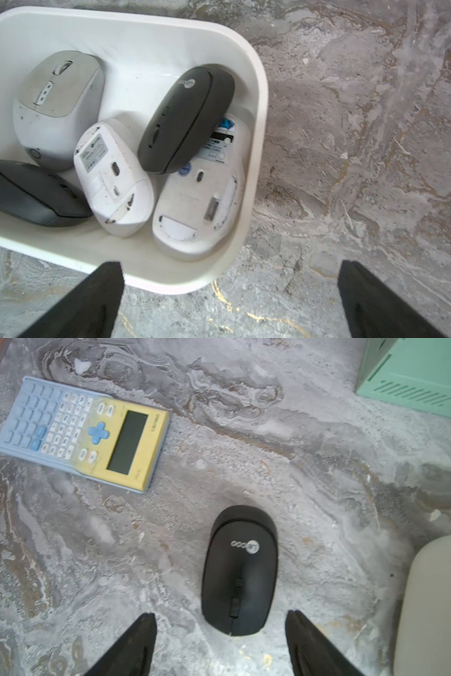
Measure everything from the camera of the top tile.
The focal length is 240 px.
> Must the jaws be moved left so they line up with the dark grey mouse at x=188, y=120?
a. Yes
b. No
a
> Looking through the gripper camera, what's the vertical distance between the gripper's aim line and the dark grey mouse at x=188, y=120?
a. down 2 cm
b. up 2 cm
b
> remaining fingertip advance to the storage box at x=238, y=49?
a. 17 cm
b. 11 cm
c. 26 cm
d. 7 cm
b
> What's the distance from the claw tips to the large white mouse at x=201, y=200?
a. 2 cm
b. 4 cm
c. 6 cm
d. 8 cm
d
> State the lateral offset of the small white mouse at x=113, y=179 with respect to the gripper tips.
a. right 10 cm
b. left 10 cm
b
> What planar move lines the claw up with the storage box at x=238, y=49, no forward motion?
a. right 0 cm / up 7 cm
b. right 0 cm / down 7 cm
a
